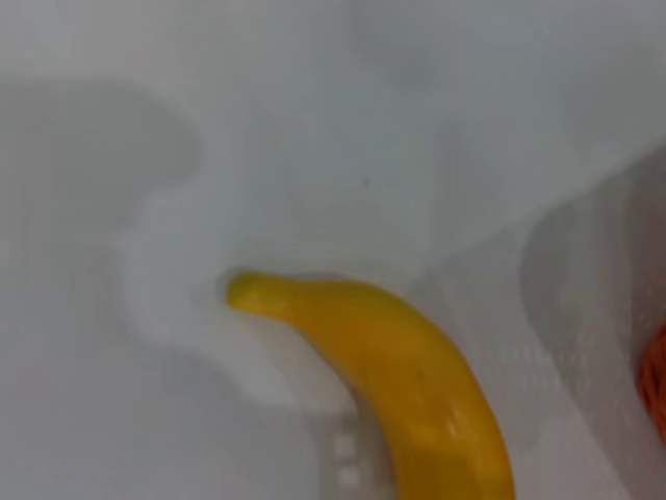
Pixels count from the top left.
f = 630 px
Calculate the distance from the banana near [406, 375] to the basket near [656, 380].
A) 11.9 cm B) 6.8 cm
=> A
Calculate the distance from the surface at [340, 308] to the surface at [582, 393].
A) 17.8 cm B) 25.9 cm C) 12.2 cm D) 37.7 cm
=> C
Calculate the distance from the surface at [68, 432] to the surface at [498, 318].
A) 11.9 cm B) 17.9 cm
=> B
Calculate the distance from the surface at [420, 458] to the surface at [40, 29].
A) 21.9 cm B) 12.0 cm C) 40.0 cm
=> A
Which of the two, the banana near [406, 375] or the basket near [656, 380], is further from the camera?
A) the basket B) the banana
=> A
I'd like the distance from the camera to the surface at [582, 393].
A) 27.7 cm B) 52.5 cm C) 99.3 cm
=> A
